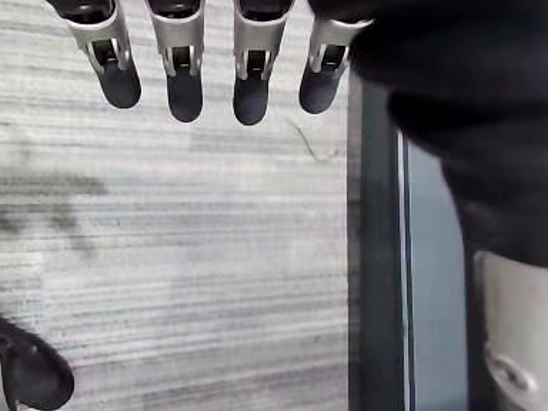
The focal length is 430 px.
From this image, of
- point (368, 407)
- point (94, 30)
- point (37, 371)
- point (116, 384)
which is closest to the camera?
point (94, 30)

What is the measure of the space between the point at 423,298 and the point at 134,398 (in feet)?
1.326

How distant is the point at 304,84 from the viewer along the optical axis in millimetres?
163

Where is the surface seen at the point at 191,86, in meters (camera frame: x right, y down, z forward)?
(-0.031, -0.045, 0.163)

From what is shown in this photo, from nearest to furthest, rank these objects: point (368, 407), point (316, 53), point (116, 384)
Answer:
point (316, 53)
point (116, 384)
point (368, 407)

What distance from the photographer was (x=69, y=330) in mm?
526

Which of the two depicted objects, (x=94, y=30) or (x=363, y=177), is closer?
(x=94, y=30)

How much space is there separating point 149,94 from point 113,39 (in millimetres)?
488

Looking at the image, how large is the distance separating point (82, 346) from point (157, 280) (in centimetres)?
12.5

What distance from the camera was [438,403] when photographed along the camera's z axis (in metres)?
0.591

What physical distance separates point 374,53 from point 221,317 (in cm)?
57.1

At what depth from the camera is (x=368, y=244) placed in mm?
679

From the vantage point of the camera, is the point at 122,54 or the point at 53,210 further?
the point at 53,210

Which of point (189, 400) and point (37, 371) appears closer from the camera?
point (37, 371)

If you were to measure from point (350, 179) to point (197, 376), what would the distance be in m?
0.381

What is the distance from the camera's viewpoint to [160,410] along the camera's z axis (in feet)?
1.862

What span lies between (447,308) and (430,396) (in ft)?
0.381

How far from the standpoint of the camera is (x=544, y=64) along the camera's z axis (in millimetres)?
60

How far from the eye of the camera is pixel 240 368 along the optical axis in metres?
0.615

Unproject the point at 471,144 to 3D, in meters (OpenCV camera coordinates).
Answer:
(0.033, -0.010, 0.076)

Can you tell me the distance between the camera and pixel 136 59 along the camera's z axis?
23.04 inches

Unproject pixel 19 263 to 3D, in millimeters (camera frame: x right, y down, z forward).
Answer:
(-312, 71, 506)

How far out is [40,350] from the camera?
0.497 metres
